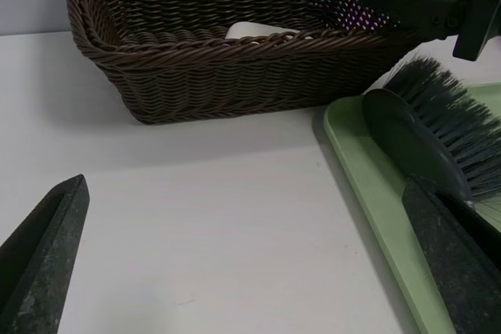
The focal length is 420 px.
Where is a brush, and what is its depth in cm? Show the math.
Location: (437, 131)
Opposite edges: (408, 175), (478, 101)
Size in the image = sqrt((478 - 408)^2 + (175 - 101)^2) = 102 px
Actual size: about 8.2 cm
Depth = focal length * actual size / size in the image = 420 * 8.2 / 102 = 33.8 cm
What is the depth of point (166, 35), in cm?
44.9
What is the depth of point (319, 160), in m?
0.366
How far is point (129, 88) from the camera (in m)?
0.329
